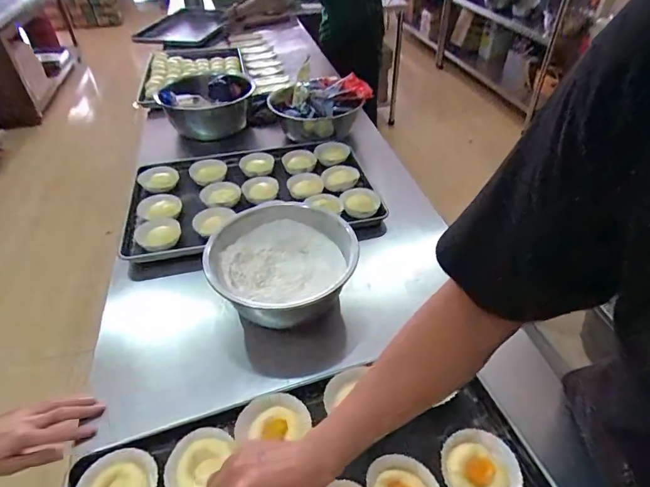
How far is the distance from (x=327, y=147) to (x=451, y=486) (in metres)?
0.917

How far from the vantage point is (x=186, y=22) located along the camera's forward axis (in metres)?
2.247

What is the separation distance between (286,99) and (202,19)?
155.3 centimetres

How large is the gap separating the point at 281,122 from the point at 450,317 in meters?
0.964

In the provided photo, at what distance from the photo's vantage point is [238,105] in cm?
124.6

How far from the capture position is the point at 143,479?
54.5cm

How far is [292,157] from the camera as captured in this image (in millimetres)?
1164

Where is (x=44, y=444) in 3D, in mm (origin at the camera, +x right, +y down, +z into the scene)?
(-409, 292, 600)

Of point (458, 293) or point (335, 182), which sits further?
point (335, 182)

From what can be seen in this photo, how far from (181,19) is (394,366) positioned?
2.432 m

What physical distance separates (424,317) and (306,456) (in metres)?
0.200

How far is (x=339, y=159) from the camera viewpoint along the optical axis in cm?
116.8

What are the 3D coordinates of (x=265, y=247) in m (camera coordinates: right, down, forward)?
(-0.121, 0.008, 0.831)

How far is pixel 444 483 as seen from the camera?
1.755 feet

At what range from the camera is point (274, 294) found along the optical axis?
76.6 centimetres

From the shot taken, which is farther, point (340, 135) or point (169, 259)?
point (340, 135)

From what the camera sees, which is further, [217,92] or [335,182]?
[217,92]

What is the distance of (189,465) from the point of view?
0.563 metres

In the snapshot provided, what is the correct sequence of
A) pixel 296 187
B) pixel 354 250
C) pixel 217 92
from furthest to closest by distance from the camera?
pixel 217 92 > pixel 296 187 > pixel 354 250

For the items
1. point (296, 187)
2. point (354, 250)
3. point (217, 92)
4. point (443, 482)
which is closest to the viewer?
point (443, 482)

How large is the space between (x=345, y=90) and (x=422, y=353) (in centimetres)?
98.0

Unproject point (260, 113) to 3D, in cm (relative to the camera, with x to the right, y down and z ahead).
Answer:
(-21.8, -43.5, 138.2)

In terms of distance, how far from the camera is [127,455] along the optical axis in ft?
1.843
